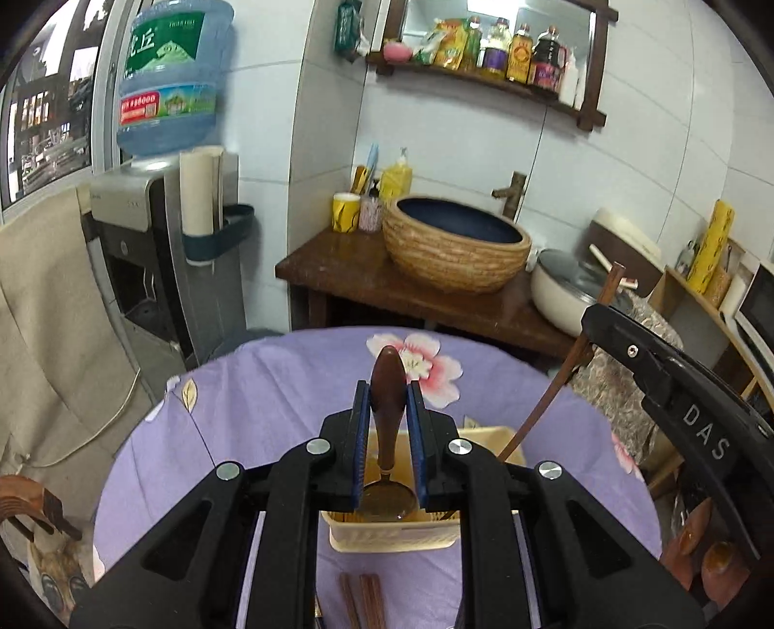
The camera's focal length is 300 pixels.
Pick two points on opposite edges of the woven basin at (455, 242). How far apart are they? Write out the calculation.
Physical size: about 34.4 cm
Edge pixels: (381, 223), (521, 270)
Size in pixels = sqrt((521 - 381)^2 + (270 - 223)^2) = 148 px
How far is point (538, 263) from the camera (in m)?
0.634
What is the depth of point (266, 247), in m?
0.722
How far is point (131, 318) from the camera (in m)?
0.619
